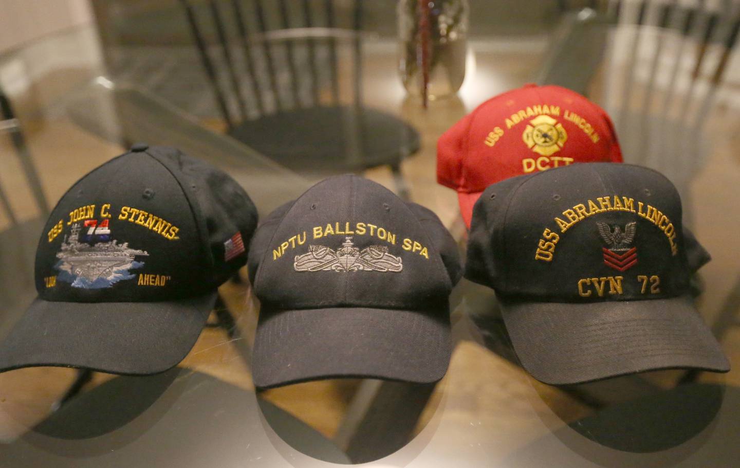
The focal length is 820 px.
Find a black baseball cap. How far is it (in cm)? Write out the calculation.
Position in the image: (591, 272)
Edge pixels: (489, 187), (726, 370)
Size in the image = √((726 - 489)² + (370 - 187)²) = 299 px
Real size ≈ 24.4 cm
Depth = focal length × real size / size in the image = 820 × 24.4 / 299 = 66.9 cm
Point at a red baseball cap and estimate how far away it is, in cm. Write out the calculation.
Position in the image: (522, 140)
Edge pixels: (437, 165), (607, 114)
Size in the image = √((607 - 437)² + (165 - 114)²) = 177 px
Real size ≈ 17.4 cm
Depth = focal length × real size / size in the image = 820 × 17.4 / 177 = 80.6 cm
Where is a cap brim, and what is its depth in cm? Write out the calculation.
Position in the image: (608, 338)
Edge pixels: (511, 336), (717, 343)
Size in the image = √((717 - 511)² + (343 - 336)²) = 206 px
Real size ≈ 16.1 cm
Depth = focal length × real size / size in the image = 820 × 16.1 / 206 = 64.1 cm
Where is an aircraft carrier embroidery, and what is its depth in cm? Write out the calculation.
Position in the image: (95, 262)
Edge pixels: (58, 261), (144, 264)
Size in the image = √((144 - 58)² + (264 - 261)²) = 86 px
Real size ≈ 7.2 cm
Depth = focal length × real size / size in the image = 820 × 7.2 / 86 = 68.7 cm
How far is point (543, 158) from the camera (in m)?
0.784
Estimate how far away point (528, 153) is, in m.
0.787
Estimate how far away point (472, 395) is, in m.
0.664
